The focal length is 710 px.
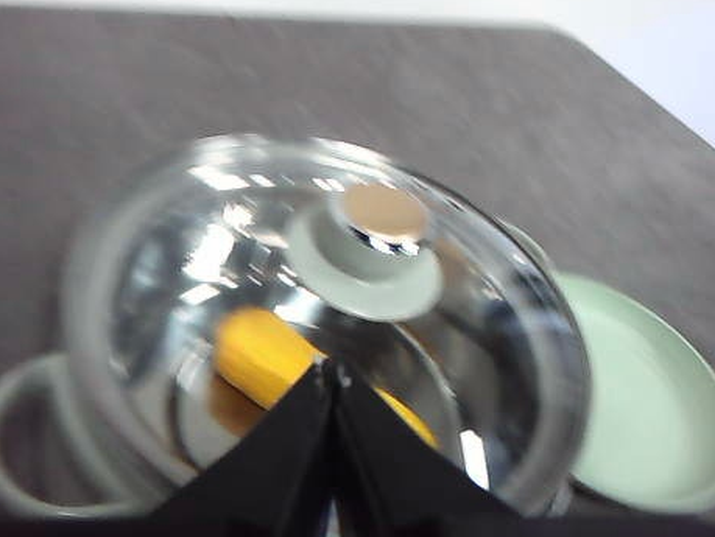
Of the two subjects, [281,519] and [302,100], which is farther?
[302,100]

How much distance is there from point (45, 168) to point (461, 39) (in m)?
0.586

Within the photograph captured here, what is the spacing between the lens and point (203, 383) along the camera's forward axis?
33.6 cm

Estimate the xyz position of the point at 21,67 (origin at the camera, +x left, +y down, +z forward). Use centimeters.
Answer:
(29.1, -17.4, 59.7)

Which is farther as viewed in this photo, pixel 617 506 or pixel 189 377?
pixel 617 506

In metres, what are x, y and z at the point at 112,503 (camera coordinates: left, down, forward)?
(0.086, 0.082, 0.249)

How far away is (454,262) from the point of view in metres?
0.397

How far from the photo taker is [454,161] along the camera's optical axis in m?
0.698

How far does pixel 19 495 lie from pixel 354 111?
0.535 m

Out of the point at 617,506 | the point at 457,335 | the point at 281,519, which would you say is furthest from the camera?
the point at 617,506

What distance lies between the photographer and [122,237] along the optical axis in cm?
32.9

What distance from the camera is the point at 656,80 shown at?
1.260 metres

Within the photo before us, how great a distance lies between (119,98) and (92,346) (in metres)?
0.398

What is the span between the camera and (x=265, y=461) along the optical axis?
92 mm

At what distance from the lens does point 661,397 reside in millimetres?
544

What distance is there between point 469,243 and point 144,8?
51.4cm

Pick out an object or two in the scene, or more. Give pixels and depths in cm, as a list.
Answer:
- yellow-orange corn (265, 352): 34.7 cm

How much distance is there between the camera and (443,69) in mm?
839
